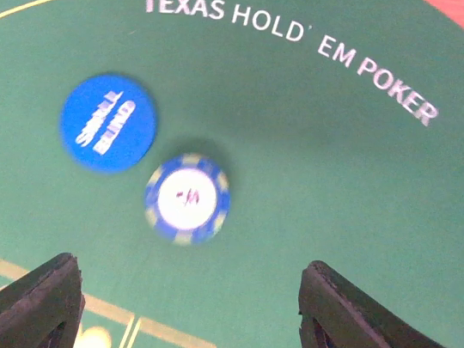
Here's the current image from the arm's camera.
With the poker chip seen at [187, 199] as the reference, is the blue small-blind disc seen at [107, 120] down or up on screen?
up
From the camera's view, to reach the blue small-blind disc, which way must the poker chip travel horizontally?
left
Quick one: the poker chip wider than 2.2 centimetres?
Yes
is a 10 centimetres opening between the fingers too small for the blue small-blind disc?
No
